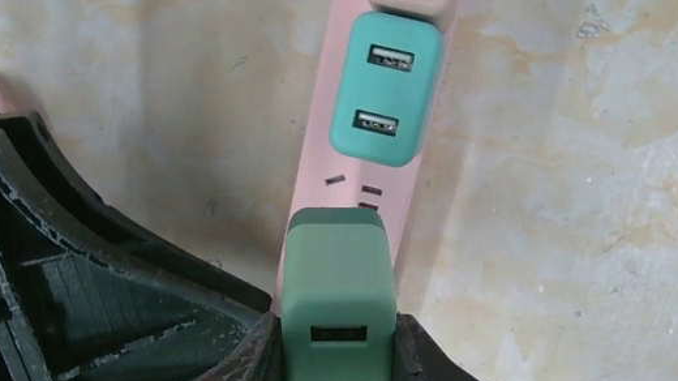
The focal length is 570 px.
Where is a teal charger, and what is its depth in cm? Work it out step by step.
Pixel: (385, 89)
Endpoints: (370, 160), (403, 15)
Apparent size = sqrt((403 - 370)**2 + (160 - 15)**2) = 149 px
Actual size ~ 4.1 cm
Distance from the camera = focal length * actual size / apparent size = 570 * 4.1 / 149 = 15.7 cm
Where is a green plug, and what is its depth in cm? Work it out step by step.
Pixel: (335, 305)
Endpoints: (280, 317), (395, 317)
Apparent size = 395 - 280 = 115 px
Actual size ~ 2.5 cm
Distance from the camera = focal length * actual size / apparent size = 570 * 2.5 / 115 = 12.4 cm
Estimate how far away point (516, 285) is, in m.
0.23
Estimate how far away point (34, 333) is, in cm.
17.0
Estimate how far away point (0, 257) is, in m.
0.16
